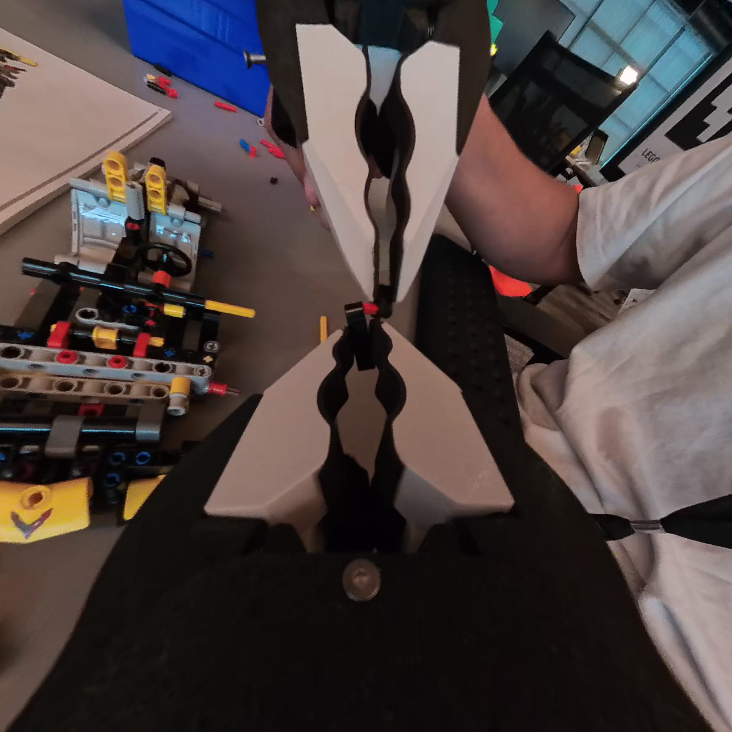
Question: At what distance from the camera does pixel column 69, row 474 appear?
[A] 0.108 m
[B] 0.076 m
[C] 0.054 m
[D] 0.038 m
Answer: A

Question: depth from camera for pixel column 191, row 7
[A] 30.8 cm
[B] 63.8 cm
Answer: A

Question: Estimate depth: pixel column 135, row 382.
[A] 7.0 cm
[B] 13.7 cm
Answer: B

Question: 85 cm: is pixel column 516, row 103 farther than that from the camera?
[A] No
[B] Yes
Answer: B

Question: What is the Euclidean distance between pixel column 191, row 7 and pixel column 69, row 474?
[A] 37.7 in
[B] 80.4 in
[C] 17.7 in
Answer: C

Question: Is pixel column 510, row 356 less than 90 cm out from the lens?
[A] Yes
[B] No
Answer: A

